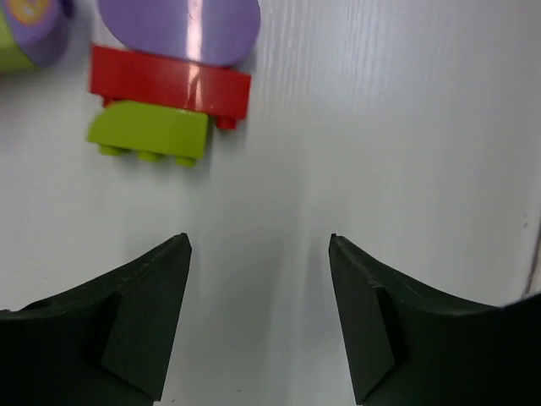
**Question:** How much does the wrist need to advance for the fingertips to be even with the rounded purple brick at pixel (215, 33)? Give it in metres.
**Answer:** 0.057 metres

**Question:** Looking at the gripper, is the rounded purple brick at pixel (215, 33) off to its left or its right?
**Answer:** left

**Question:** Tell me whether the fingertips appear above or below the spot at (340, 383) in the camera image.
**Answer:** above

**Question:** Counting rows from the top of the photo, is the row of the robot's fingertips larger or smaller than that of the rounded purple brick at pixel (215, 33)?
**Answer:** larger

